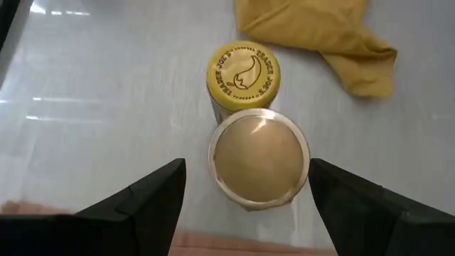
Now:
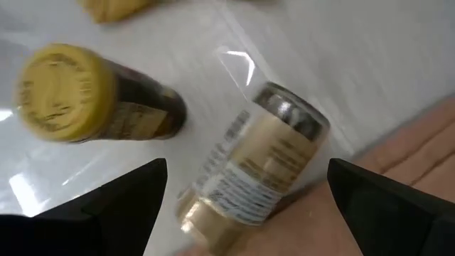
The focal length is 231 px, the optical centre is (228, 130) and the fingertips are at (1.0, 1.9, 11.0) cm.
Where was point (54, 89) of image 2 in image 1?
[244, 69]
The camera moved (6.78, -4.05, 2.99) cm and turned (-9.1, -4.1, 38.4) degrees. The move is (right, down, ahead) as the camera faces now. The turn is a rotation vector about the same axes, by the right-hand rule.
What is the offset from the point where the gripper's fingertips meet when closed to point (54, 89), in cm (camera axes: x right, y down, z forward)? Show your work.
Same point in image 1: (244, 69)
Lens distortion: small
Corrected for the turn = (244, 69) rotated by (9.1, 4.1, -38.4) degrees = (205, 28)
Parallax in x = 205 - 54 = 151 px
Pixels from centre = 205 - 228 = -23 px
Depth = (focal length · move right - pixels from centre · move ahead) / parallax = (231 · 6.78 - (-23) · 2.99) / 151 = (1566.18 - (-68.77)) / 151 = 1634.95 / 151 = 10.8 cm
Right of the camera ≈ -8.3 cm
Down from the camera ≈ -2.0 cm
Offset = (right, down, depth) - fingertips = (-8.3, -2.0, 10.8) - (1.0, 1.9, 11.0) = (-9.3, -3.9, -0.2) cm
If I closed now, would that point be between the fingertips? no
